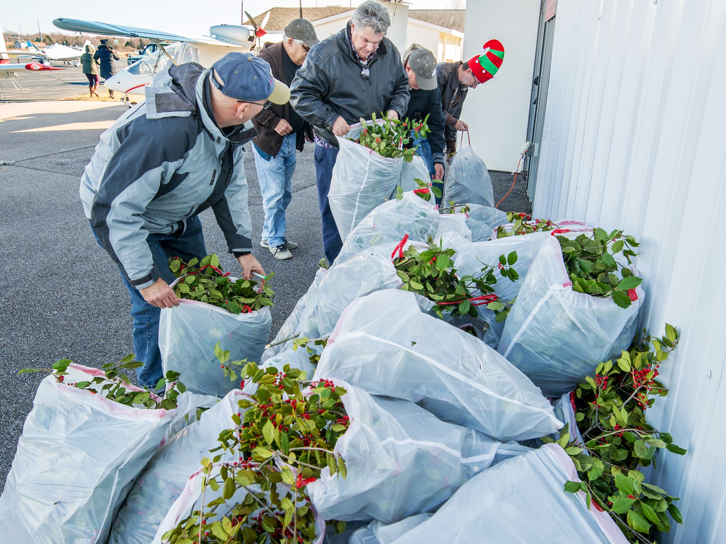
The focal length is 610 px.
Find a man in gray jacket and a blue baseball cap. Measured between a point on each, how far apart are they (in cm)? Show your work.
Man in gray jacket: at (175, 183), depth ≈ 209.3 cm
Blue baseball cap: at (249, 79), depth ≈ 199.5 cm
Gap across the image ≈ 42.5 cm
Depth gap = 209.3 - 199.5 = 9.8 cm
Distance = sqrt(gap across the image^2 + depth gap^2) = sqrt(42.5^2 + 9.8^2) = 43.6 cm
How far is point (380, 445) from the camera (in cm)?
131.0
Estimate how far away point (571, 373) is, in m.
1.720
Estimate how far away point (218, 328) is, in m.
2.093
